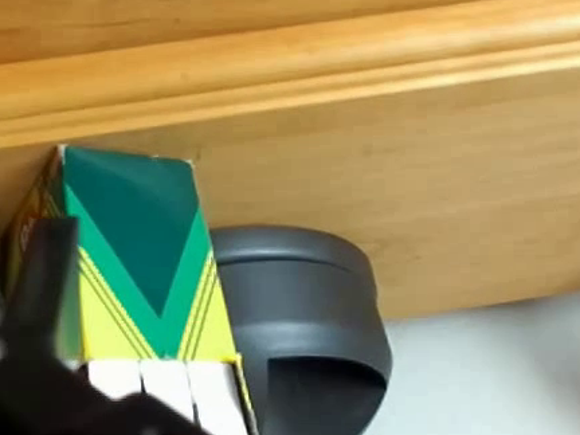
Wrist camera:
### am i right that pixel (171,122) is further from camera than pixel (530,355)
No

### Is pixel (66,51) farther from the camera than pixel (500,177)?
No

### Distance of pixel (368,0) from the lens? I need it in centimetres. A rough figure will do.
~39 cm

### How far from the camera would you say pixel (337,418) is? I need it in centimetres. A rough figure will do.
~48 cm

